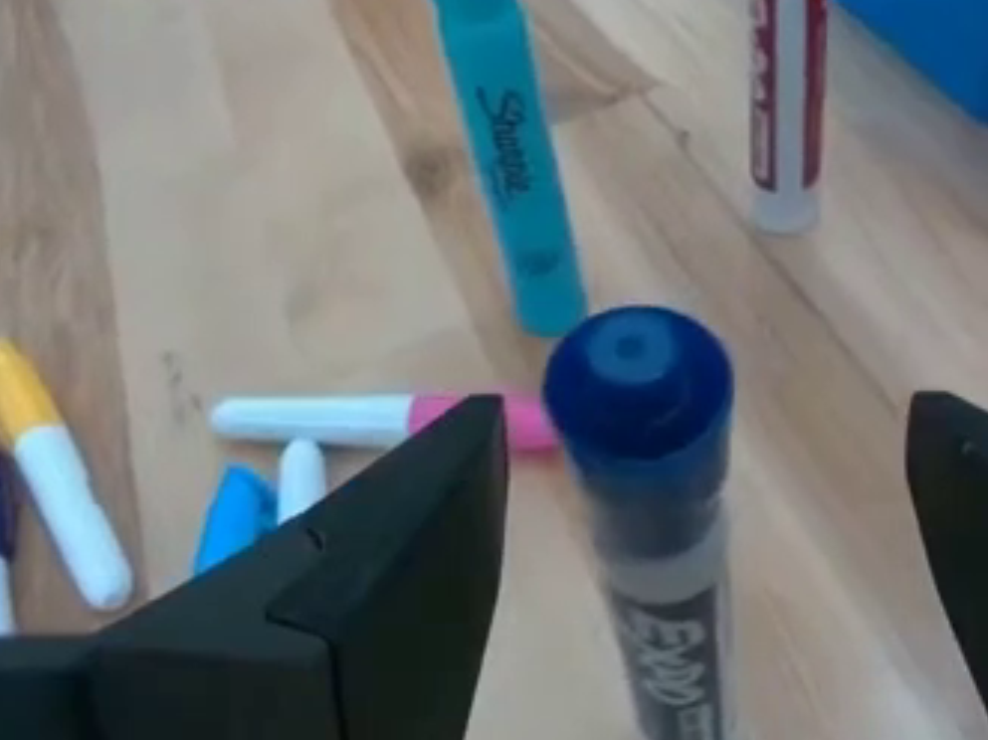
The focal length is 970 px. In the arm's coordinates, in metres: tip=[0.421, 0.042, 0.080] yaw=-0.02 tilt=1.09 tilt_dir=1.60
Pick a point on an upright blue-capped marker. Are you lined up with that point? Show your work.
Upright blue-capped marker: at (643, 499)
Spot straight below the gripper: (708, 422)
Offset right in the image: about -0.007 m
Offset up in the image: about -0.015 m
Image right, in the arm's axes = (cos(yaw), sin(yaw)) = (cos(-0.02), sin(-0.02)) = (1.000, -0.020)
Image up, in the arm's axes = (-sin(yaw), cos(yaw)) = (0.020, 1.000)
Move = offset right * image right + offset up * image up = -0.007 * (1.000, -0.020) + (-0.015) * (0.020, 1.000) = (-0.007, -0.015) m
New position = tip + move = (0.421, 0.042) + (-0.007, -0.015) = (0.414, 0.027) m
Length of the move = sqrt((-0.007)^2 + (-0.015)^2) = 0.017 m
Lined up (within 0.02 m)? 0.017 < 0.02, so yes
